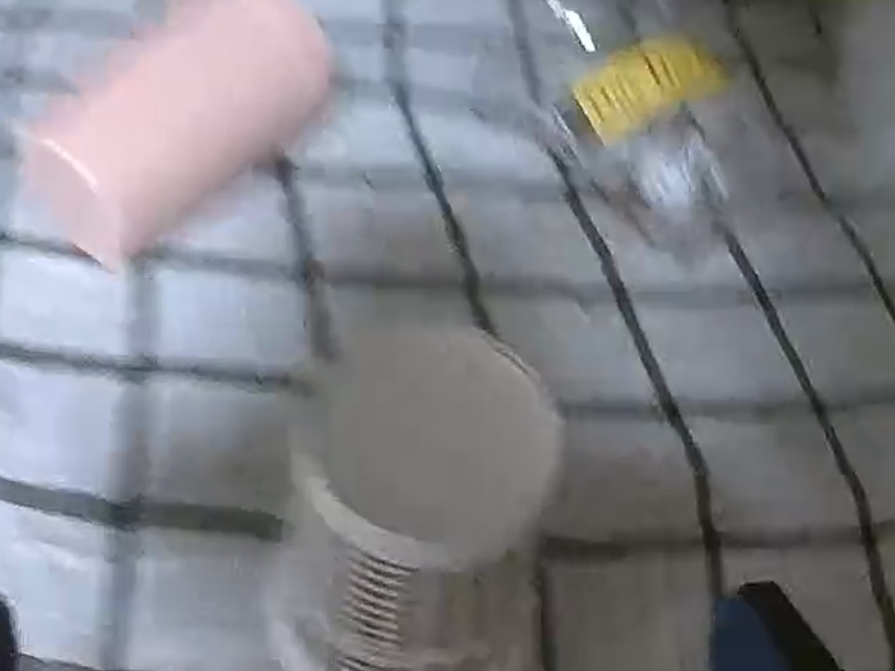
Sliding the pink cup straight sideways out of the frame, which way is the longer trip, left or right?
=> right
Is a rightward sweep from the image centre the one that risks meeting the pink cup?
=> no
